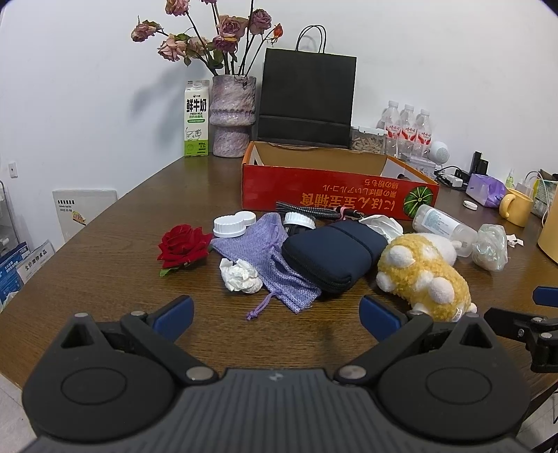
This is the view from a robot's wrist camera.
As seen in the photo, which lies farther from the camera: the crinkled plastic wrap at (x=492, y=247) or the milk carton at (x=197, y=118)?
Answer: The milk carton
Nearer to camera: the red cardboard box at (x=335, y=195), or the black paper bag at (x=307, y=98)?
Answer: The red cardboard box
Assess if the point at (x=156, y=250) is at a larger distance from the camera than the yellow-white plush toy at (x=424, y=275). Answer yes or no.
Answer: Yes
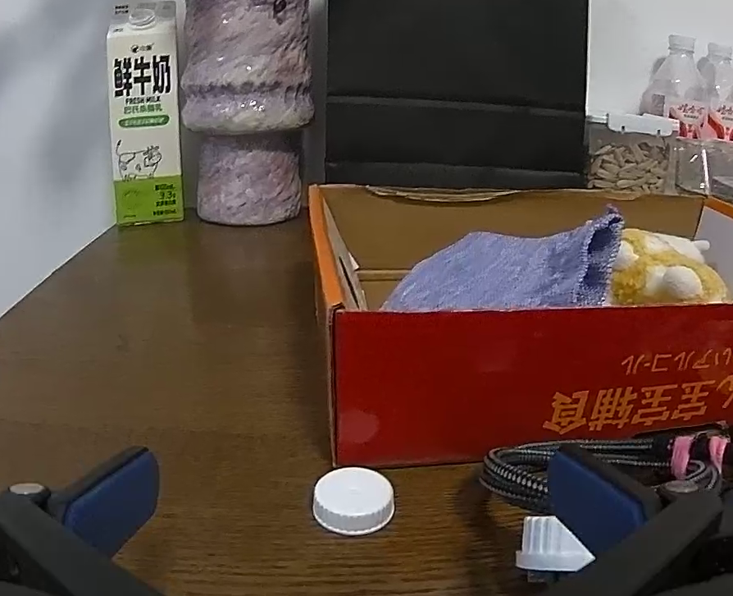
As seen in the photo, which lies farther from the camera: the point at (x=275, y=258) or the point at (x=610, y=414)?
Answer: The point at (x=275, y=258)
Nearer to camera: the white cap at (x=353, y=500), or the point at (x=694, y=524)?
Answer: The point at (x=694, y=524)
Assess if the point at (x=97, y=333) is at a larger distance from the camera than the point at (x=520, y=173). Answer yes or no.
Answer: No
